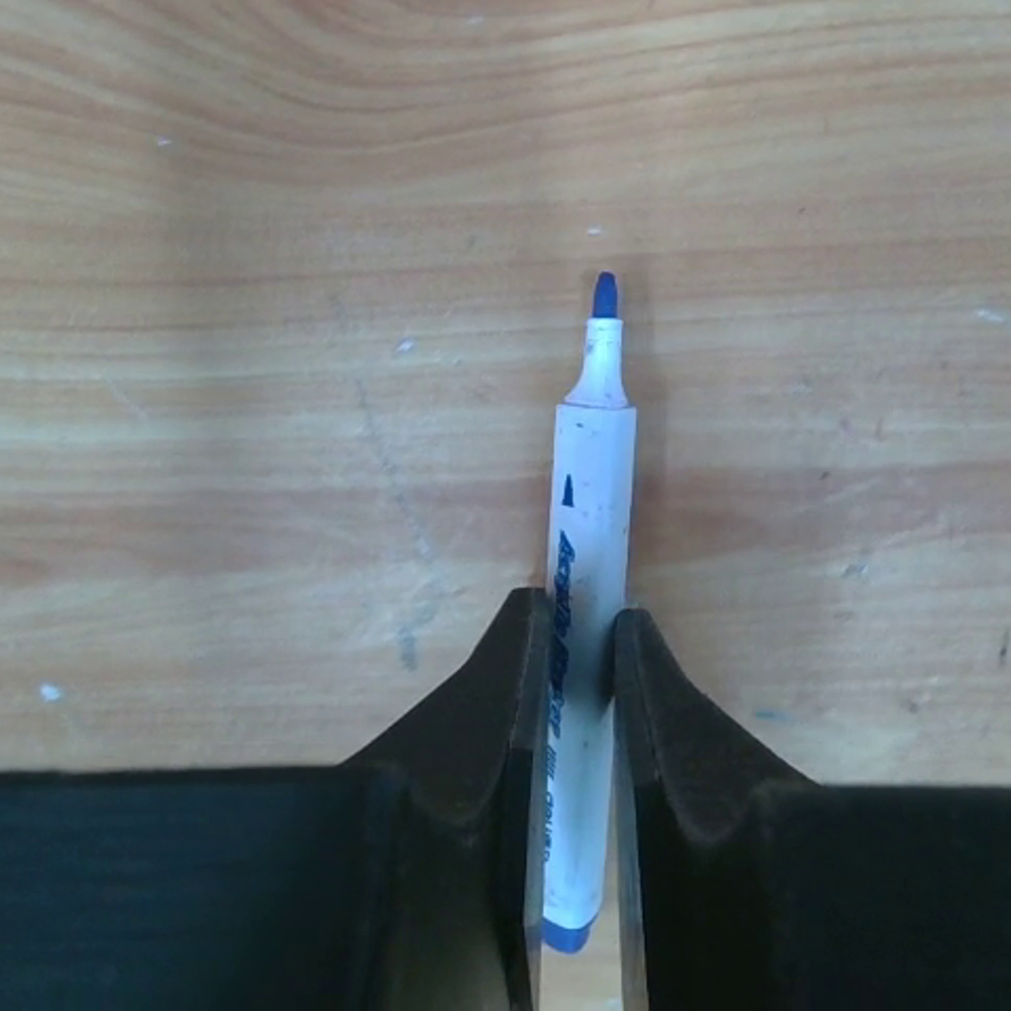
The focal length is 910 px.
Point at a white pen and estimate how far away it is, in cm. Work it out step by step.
Position in the image: (599, 422)
Opposite edges: (565, 951), (604, 272)
Apparent size = √((604 - 565)² + (951 - 272)²) = 680 px
Physical size ≈ 11.3 cm
Distance from the camera = focal length × physical size / apparent size = 910 × 11.3 / 680 = 15.1 cm
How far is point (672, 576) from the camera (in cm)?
15.4
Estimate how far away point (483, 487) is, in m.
0.152
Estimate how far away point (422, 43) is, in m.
0.139
